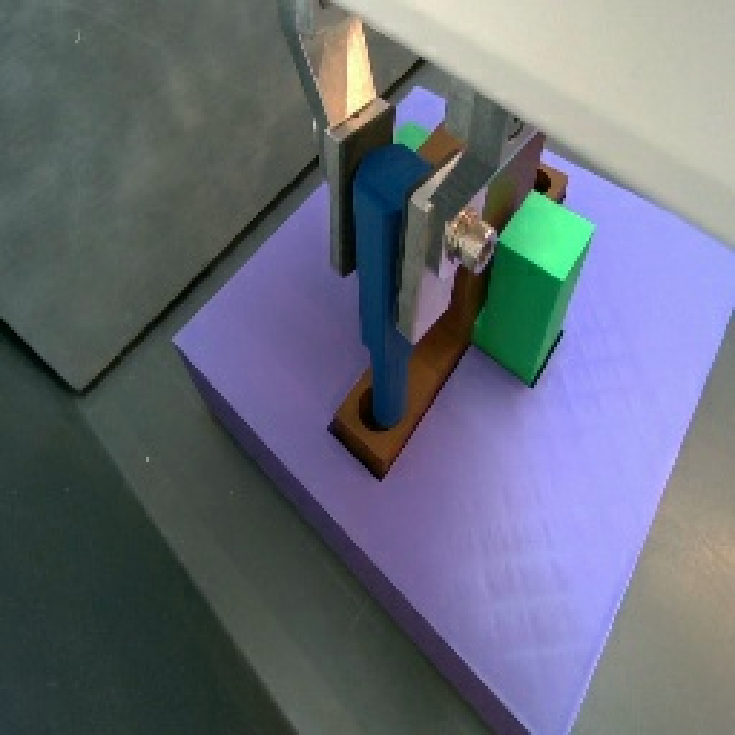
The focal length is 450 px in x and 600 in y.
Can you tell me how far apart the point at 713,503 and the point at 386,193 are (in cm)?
23.5

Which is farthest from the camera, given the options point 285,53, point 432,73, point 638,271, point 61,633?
point 432,73

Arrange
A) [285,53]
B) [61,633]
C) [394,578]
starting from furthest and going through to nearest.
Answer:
[285,53]
[394,578]
[61,633]

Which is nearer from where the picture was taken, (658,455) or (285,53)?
(658,455)

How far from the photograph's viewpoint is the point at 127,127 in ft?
1.03

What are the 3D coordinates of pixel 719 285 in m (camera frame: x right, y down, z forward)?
(0.191, -0.034, 0.236)

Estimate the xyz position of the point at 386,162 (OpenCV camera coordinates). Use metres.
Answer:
(0.008, -0.046, 0.132)

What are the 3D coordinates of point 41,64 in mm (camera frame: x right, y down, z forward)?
(-206, -149, 289)

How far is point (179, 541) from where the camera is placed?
10.11 inches

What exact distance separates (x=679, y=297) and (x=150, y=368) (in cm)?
32.6

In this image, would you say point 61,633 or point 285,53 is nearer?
point 61,633

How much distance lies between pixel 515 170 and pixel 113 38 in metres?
0.29

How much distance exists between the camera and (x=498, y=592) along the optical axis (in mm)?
179

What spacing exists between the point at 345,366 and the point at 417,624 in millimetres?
99

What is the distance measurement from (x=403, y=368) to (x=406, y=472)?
43mm

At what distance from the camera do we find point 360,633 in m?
0.23

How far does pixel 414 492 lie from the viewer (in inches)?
7.91

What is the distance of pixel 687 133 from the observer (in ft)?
0.18

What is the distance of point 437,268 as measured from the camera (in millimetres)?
120

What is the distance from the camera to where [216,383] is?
0.24m

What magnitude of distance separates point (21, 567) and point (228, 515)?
11.3 cm

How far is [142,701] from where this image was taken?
154 millimetres

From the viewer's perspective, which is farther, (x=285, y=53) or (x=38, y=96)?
(x=285, y=53)
